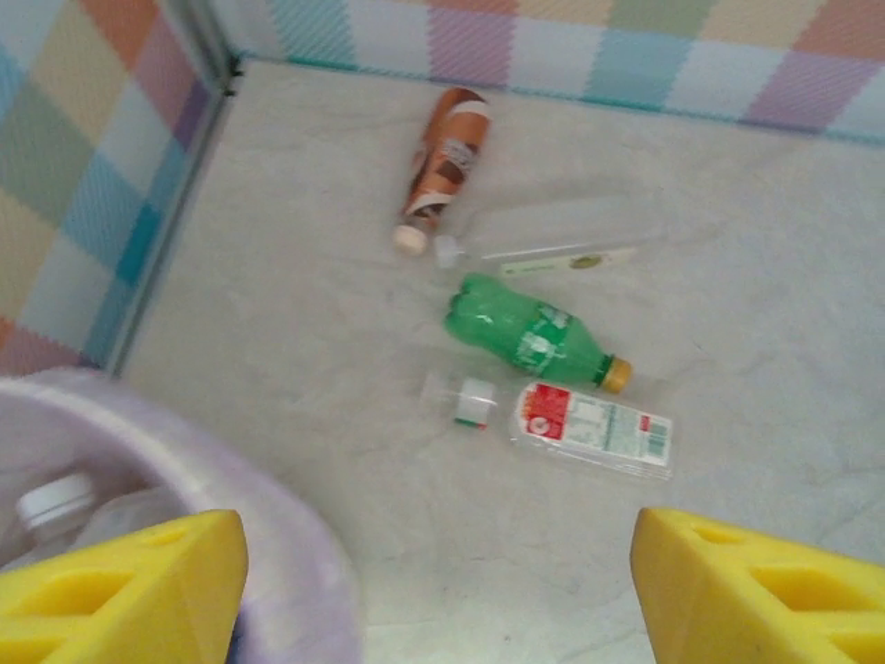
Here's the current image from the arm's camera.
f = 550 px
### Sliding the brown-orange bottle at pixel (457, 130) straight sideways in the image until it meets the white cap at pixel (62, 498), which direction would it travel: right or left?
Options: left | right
left

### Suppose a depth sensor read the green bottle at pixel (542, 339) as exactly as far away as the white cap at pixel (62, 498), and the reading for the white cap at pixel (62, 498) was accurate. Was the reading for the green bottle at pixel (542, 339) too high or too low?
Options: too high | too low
too low

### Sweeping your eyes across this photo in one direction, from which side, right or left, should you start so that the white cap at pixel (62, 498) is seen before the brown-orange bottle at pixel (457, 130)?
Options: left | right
left

